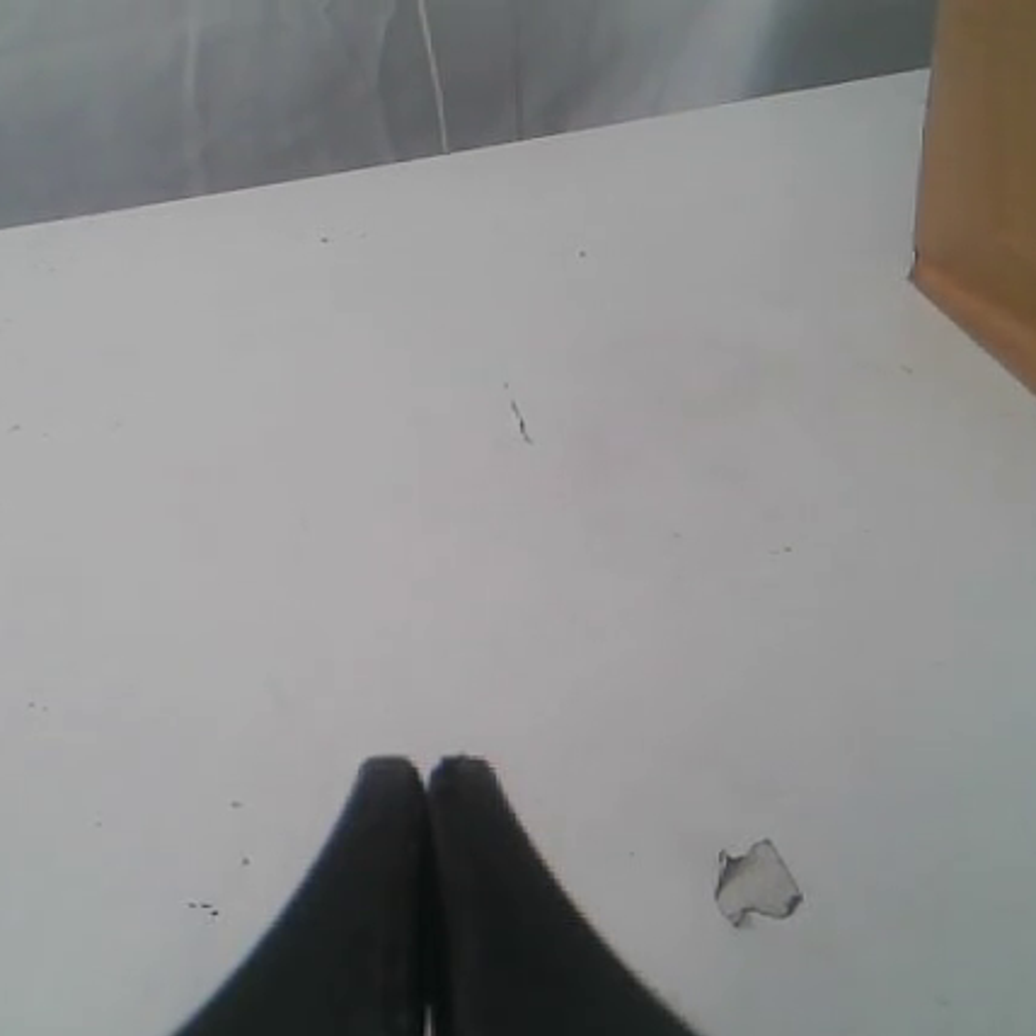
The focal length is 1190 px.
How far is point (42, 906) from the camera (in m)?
0.313
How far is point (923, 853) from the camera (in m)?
0.295
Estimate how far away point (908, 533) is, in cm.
38.4
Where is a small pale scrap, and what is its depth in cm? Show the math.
Location: (758, 884)
Opposite edges: (714, 896), (791, 874)
Span in the image = sqrt((791 - 714)**2 + (896 - 874)**2) = 80 px
Real span ~ 2.0 cm
Depth = focal length * real span / span in the image = 1190 * 2.0 / 80 = 29.8 cm
